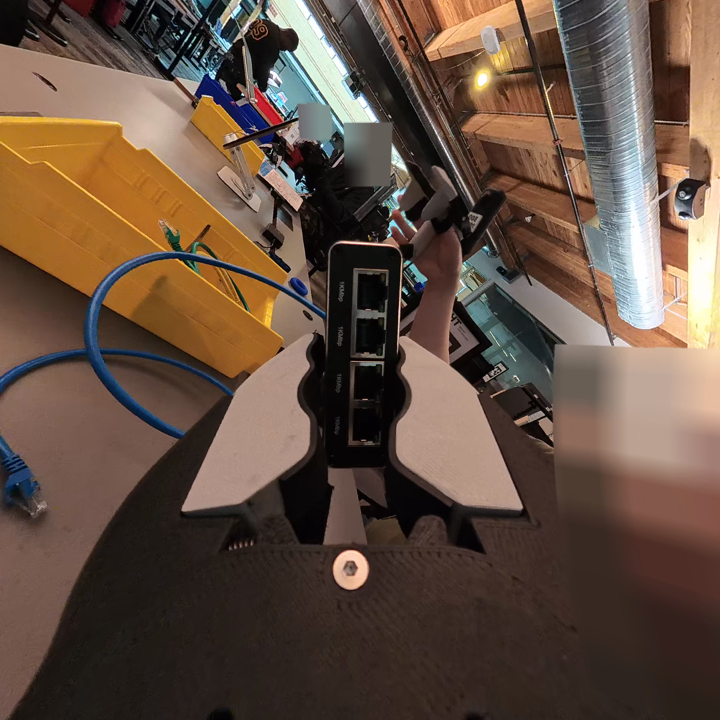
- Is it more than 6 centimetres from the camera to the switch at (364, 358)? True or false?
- true
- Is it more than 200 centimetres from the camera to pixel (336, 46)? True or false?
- true
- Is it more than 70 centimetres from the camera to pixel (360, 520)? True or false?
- false
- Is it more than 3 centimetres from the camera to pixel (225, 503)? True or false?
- true
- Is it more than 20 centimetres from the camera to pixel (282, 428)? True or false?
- false
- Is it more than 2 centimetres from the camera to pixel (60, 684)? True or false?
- true
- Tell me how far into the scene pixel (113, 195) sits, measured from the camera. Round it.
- 41 centimetres from the camera.
